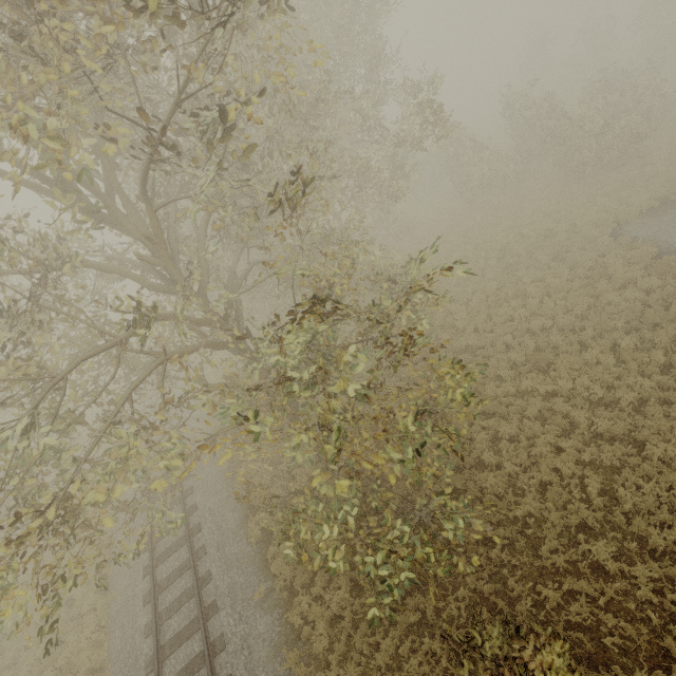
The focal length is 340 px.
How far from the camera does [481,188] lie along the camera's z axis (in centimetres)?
2520

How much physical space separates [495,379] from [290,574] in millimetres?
10083

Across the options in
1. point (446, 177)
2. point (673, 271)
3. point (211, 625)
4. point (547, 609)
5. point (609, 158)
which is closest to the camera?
point (547, 609)

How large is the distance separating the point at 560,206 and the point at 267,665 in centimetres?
2498

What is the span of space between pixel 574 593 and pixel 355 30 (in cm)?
2215

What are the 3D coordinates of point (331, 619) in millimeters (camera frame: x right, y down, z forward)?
(-197, 8068, 9688)

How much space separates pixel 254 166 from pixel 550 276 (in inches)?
554

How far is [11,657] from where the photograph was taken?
500 inches

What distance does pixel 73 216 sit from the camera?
21.2ft

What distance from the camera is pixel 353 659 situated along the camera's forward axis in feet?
29.0

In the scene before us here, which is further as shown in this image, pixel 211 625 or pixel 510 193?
pixel 510 193

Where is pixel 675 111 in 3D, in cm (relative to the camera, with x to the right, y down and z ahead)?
(2232, -1499, 2236)

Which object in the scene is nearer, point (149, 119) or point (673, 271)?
point (149, 119)

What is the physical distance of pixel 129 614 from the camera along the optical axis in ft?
38.6

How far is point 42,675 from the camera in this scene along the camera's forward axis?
11.3m

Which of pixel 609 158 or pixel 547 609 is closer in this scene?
pixel 547 609

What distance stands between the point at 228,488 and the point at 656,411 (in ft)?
50.1

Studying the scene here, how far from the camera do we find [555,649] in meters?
5.52

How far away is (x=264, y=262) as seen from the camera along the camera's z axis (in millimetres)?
5434

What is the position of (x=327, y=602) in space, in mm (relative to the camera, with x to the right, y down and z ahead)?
(-291, 7675, 9805)

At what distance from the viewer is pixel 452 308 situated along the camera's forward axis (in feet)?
55.3

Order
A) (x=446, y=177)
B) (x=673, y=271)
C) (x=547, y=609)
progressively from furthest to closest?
1. (x=446, y=177)
2. (x=673, y=271)
3. (x=547, y=609)

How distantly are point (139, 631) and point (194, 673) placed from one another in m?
2.96
